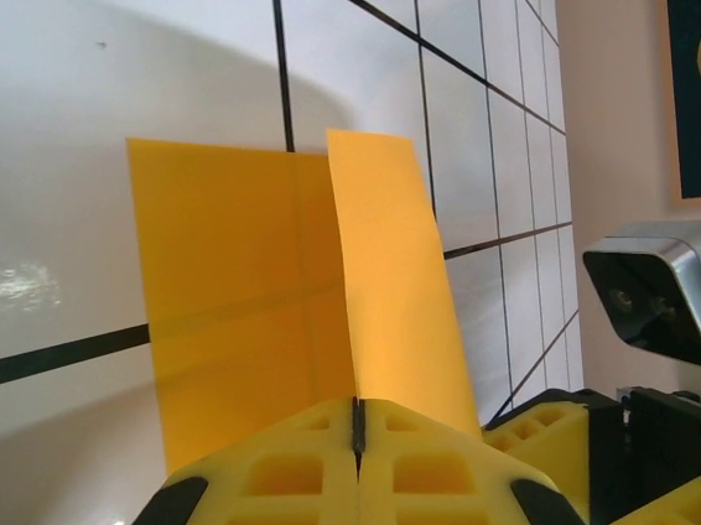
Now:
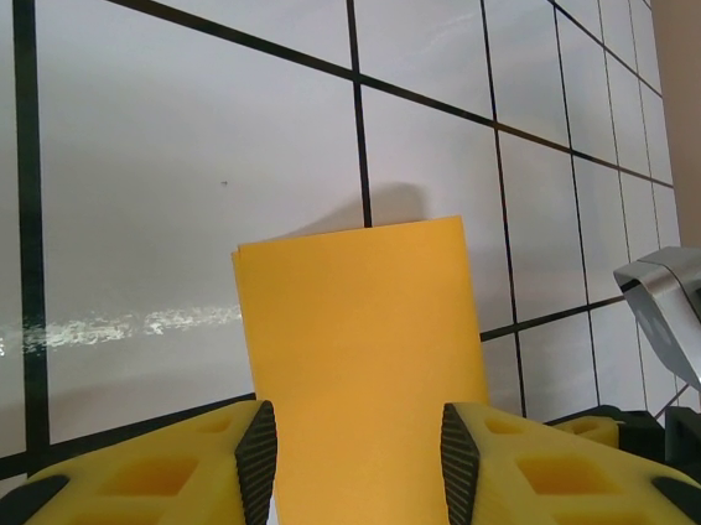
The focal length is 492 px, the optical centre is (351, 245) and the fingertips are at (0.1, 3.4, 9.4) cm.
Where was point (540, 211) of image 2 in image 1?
[460, 144]
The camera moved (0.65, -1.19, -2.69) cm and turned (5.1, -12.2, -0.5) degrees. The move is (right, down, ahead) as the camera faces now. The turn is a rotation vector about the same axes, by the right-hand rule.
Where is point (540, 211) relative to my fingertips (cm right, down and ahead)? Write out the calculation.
Same point in image 1: (460, 144)
Lens distortion: small
Corrected for the turn = (460, 144) rotated by (-5.1, 12.2, 0.5) degrees = (575, 185)
Disparity in x = 575 - 540 = 35 px
Pixels from centre = 575 - 351 = 224 px
Depth = (focal length * move right - pixels from centre * move ahead) / disparity = (492 * 0.65 - 224 * (-2.69)) / 35 = (319.8 - (-602.56)) / 35 = 922.36 / 35 = 26.4 cm
Right of the camera = (x - centre x) * depth / focal length = (540 - 351) * 26.4 / 492 = 10.1 cm
Down from the camera = (y - centre y) * depth / focal length = (211 - 245) * 26.4 / 492 = -1.8 cm
Offset = (right, down, depth) - fingertips = (10.1, -1.8, 26.4) - (0.1, 3.4, 9.4) = (10.0, -5.2, 17.0) cm
Between the fingers? no
